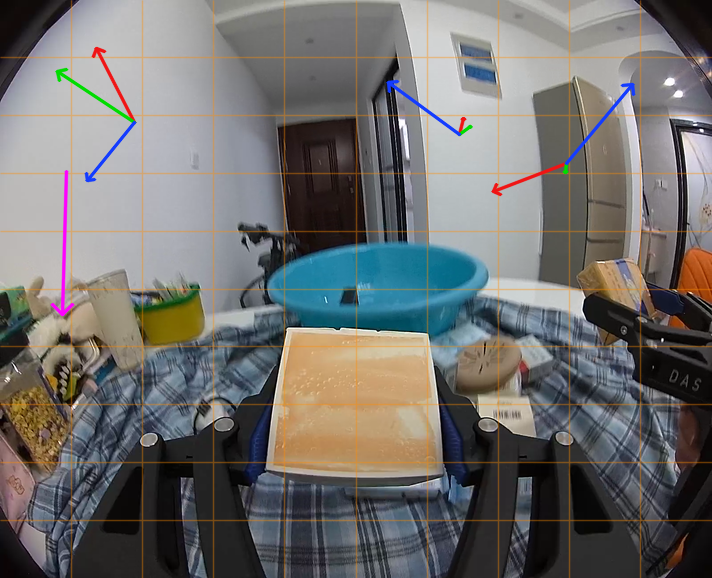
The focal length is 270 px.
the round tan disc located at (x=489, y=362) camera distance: 9.6 in
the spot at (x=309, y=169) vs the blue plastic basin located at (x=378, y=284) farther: the spot at (x=309, y=169)
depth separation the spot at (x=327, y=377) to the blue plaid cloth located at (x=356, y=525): 2.2 in
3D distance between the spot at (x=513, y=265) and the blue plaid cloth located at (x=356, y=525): 78.3 in
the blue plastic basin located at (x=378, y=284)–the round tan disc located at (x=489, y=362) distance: 13.6 in
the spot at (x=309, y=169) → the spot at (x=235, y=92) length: 88.0 in
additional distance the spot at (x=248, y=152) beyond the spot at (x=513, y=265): 12.1 in
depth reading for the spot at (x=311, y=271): 20.2 in
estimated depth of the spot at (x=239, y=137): 69.7 in
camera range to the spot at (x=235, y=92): 60.5 in
